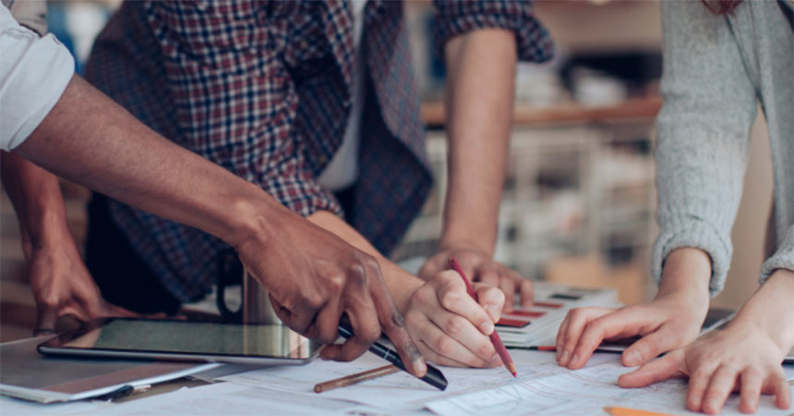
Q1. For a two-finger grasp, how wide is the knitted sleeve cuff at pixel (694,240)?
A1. 7.4 centimetres

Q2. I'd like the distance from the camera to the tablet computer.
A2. 113.3 centimetres

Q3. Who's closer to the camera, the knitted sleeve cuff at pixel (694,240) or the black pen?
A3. the black pen

